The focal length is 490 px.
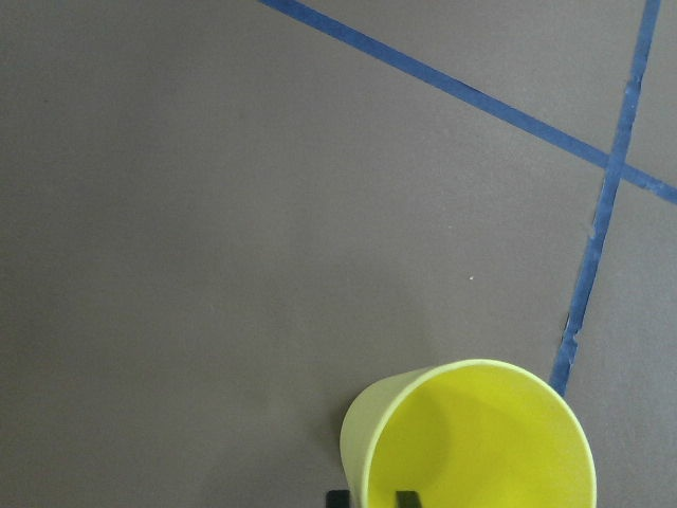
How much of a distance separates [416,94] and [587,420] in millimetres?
192

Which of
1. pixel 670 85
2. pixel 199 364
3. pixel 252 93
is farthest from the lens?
pixel 670 85

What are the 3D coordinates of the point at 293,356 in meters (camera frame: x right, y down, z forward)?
(-0.021, 0.046, 0.226)

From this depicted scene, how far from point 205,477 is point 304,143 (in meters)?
0.159

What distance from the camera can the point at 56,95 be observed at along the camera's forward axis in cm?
22.2

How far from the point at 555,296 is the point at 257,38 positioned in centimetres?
20.3

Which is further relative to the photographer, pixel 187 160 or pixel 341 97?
pixel 341 97

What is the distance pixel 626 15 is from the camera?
301mm

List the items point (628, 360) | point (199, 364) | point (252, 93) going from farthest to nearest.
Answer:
point (628, 360)
point (252, 93)
point (199, 364)

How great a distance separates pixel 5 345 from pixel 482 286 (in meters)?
0.218

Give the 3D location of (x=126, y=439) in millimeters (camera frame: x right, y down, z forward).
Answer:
(-89, 77, 206)

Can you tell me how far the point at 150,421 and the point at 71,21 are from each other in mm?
186

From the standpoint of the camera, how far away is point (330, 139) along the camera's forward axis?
0.810 ft

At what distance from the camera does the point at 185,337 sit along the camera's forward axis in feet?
0.714

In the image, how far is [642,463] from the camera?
25.6cm

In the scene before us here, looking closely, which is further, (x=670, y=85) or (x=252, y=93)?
(x=670, y=85)

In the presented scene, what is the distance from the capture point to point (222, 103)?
0.238 metres

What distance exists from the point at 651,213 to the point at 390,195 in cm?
15.6

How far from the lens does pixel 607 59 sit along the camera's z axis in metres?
0.292

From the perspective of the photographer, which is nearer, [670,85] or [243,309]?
[243,309]

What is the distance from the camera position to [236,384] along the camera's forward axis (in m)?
0.219

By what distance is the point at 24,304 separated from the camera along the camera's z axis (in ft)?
0.676

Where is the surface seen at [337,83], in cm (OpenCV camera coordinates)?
(-0.1, -8.9, 25.3)
